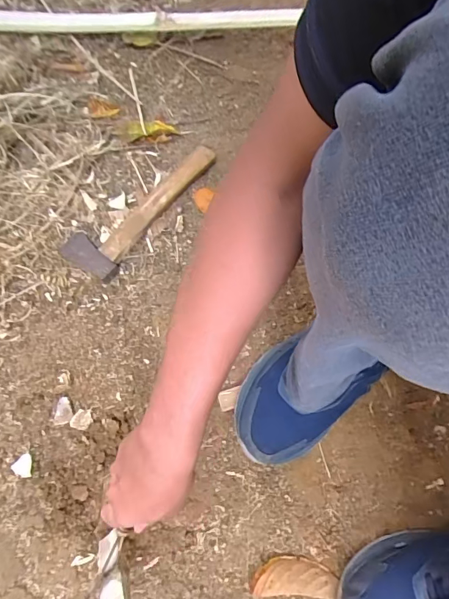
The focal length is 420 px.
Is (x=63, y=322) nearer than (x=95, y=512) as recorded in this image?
No

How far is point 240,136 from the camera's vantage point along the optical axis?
722 mm

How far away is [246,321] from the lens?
316mm

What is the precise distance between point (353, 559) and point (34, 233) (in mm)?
588

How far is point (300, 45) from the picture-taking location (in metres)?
0.22

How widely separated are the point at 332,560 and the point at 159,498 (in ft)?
0.79

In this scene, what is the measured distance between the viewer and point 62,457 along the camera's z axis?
0.54 m

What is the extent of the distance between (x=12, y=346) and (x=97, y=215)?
226 mm

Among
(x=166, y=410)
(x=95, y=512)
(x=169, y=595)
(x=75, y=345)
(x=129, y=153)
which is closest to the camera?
(x=166, y=410)

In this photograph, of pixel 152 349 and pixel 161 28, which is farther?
pixel 161 28

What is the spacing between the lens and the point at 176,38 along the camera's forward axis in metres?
0.80

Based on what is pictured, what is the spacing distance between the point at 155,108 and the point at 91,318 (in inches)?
15.42

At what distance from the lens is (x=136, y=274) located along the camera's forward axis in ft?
2.02

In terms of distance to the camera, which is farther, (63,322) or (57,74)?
(57,74)

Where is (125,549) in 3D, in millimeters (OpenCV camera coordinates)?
(-114, 290, 490)

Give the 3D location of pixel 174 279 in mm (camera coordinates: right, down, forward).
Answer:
(-73, -29, 617)

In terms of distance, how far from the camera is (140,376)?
0.57m

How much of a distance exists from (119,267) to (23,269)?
0.440 feet

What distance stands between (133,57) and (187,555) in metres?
0.83

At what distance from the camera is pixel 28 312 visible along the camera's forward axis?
59.4 cm

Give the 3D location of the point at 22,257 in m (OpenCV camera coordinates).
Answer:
(-0.292, -0.061, 0.609)

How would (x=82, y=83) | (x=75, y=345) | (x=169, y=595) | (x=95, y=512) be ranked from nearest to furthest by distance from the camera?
(x=169, y=595) → (x=95, y=512) → (x=75, y=345) → (x=82, y=83)

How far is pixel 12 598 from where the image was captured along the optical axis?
47.5 centimetres
